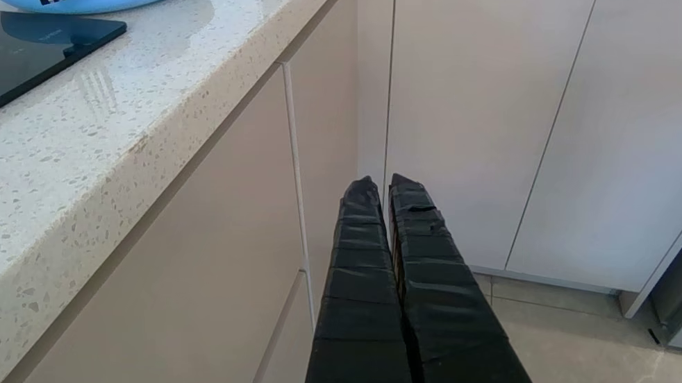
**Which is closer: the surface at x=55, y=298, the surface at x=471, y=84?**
surface at x=55, y=298

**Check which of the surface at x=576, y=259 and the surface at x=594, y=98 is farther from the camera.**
surface at x=576, y=259

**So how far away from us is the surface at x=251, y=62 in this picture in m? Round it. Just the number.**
0.37

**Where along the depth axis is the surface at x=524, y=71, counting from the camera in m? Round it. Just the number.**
0.81

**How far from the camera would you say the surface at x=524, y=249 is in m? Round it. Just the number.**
1.07

